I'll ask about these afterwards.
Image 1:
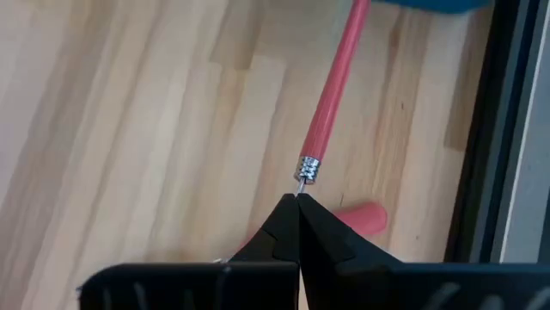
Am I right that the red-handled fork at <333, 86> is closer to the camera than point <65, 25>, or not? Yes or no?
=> Yes.
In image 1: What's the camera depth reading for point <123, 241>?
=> Around 16.8 centimeters.
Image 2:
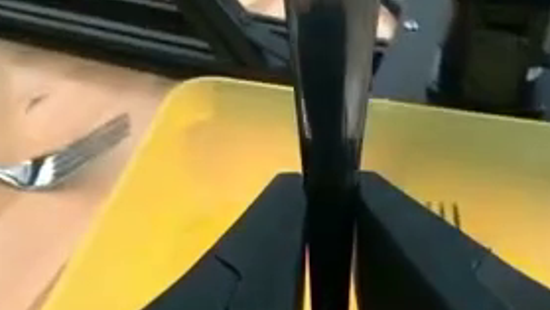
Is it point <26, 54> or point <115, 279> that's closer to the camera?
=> Point <115, 279>.
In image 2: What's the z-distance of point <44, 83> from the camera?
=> Around 39.7 centimeters.
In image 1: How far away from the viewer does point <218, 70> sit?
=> Around 17.9 centimeters.
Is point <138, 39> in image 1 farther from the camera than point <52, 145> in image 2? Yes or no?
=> No.
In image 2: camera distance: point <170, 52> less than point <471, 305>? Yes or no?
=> No.
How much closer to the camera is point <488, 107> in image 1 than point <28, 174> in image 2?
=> 14.7 centimeters.
